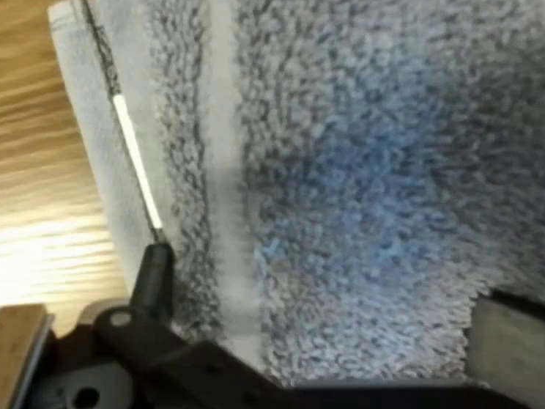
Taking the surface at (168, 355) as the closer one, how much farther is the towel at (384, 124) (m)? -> 0.039
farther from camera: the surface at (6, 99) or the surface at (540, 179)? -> surface at (6, 99)
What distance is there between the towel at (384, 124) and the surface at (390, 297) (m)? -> 0.046
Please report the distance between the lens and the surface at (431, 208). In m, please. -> 0.139
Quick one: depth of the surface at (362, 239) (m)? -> 0.142
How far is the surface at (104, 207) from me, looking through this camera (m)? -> 0.157
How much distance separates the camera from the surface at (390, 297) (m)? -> 0.146
